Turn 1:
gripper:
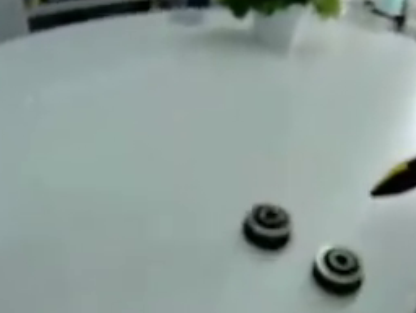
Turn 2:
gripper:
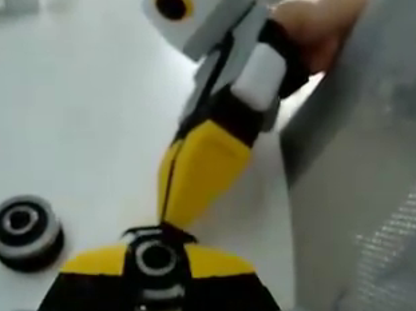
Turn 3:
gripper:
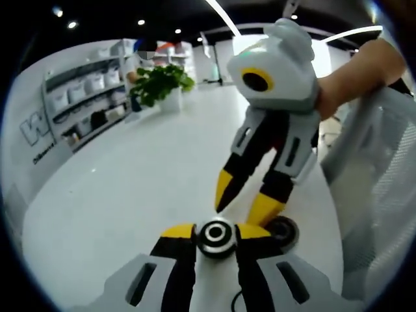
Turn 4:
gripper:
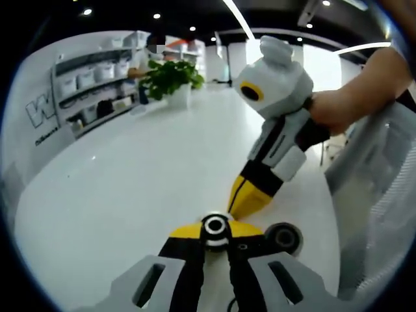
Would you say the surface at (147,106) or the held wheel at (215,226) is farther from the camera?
surface at (147,106)
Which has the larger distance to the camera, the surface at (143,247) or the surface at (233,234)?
surface at (143,247)
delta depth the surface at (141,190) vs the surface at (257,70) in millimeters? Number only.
90
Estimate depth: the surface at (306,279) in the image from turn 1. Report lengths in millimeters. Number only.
257
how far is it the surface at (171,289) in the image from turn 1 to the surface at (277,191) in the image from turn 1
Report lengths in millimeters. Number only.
161
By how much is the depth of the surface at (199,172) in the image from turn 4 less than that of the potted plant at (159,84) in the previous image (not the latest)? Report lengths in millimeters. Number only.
361
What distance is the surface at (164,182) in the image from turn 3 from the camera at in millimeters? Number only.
225
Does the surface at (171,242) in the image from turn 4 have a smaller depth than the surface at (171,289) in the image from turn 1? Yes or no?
Yes
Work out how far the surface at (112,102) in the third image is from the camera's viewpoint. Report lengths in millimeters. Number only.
1981
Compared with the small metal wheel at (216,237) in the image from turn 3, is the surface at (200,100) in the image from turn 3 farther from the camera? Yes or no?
Yes
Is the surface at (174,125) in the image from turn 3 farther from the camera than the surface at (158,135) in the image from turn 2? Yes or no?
Yes
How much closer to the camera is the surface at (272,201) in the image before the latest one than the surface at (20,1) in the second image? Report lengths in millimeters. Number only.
442
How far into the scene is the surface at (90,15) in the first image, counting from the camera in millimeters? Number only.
2380
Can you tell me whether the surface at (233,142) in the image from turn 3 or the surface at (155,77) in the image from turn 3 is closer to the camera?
surface at (233,142) in the image from turn 3
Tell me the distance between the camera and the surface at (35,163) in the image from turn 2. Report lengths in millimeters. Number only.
181
